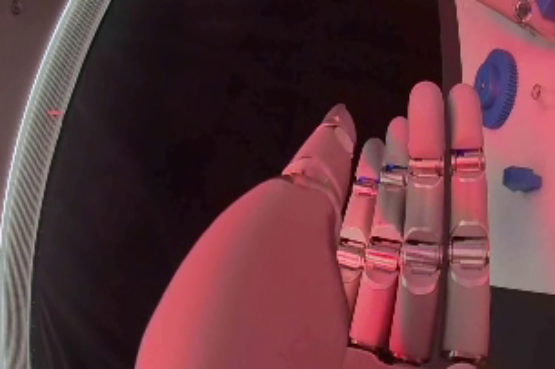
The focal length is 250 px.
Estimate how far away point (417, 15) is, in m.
0.624
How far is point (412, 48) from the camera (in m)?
0.619
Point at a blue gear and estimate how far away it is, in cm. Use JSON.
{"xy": [494, 89], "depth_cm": 17.5}
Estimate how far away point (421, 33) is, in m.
0.618
